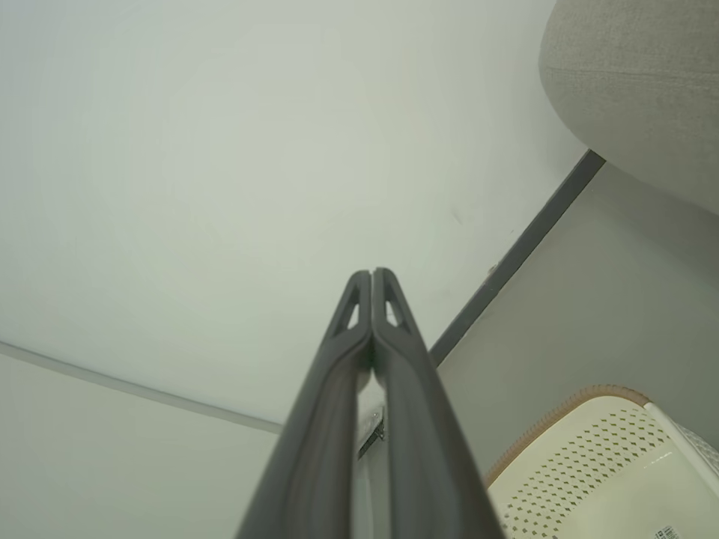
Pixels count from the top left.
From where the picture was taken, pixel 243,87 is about 65.0 centimetres away.
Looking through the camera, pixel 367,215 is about 78.9 centimetres away.
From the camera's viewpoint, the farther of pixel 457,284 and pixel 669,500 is pixel 457,284.
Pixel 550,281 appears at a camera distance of 75.9 centimetres.
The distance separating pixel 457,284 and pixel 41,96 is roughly 89.1 centimetres.
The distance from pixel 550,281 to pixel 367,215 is 40.1 centimetres.
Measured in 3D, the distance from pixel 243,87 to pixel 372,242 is 38.0 centimetres.
